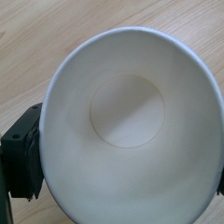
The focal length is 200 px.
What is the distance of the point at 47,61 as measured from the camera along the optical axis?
0.177 m

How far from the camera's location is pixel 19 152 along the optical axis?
6.6 cm

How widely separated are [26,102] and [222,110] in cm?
14.8

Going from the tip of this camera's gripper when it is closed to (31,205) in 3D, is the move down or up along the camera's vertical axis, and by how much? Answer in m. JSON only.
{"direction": "down", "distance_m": 0.066}

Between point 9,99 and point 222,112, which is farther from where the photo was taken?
point 9,99

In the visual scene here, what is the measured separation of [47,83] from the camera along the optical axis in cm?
17.3

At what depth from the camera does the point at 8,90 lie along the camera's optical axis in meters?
0.171

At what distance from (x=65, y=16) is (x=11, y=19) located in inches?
2.03

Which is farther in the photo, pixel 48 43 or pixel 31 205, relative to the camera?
pixel 48 43

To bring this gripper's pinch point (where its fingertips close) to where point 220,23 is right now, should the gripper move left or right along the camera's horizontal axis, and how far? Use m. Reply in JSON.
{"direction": "right", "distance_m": 0.095}

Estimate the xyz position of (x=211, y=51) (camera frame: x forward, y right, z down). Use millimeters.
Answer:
(182, 87, -53)

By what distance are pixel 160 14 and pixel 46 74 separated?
118mm

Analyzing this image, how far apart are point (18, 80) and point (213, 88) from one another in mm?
156

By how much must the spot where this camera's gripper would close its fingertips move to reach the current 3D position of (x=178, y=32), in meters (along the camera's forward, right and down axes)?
(0.071, 0.057, -0.079)

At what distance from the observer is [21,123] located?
0.076 meters

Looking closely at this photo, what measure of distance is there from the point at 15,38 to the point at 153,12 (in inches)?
5.11

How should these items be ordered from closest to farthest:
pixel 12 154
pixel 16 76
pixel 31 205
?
pixel 12 154 → pixel 31 205 → pixel 16 76

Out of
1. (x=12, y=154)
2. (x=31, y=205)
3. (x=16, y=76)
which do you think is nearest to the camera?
(x=12, y=154)

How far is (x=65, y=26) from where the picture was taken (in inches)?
7.26

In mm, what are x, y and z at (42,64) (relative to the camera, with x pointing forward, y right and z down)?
(177, -62, -42)

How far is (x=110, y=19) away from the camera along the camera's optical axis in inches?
7.35

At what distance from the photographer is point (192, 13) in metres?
0.189

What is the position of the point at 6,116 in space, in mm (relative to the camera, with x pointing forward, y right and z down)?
(167, -89, 4)

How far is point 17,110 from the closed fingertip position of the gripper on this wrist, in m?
0.100

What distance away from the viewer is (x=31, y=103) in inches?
6.67

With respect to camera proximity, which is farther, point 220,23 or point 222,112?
point 220,23

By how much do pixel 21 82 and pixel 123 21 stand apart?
0.351 ft
